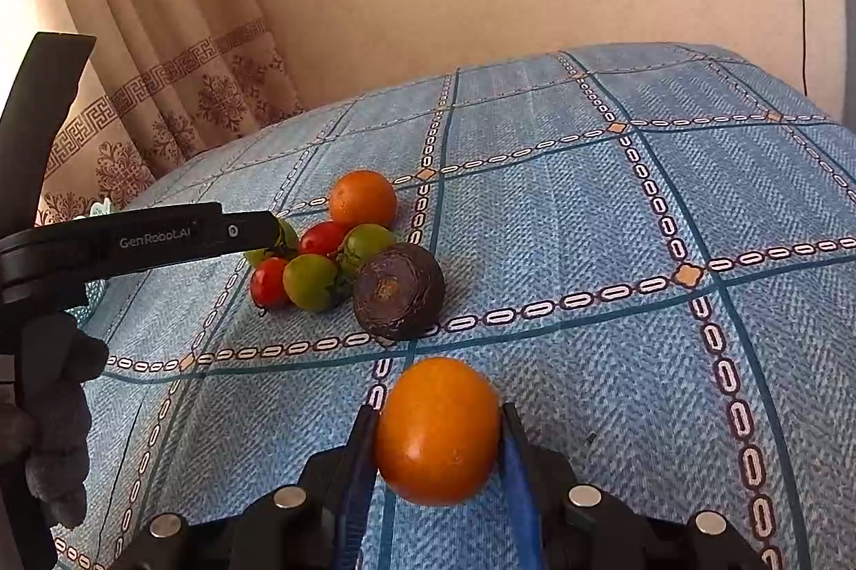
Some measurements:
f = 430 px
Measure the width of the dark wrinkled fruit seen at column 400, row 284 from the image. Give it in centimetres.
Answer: 3.8
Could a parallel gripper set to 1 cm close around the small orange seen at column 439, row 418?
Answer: No.
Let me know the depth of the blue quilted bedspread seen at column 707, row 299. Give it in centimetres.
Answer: 13.7
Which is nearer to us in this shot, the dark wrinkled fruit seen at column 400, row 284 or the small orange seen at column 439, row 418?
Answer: small orange
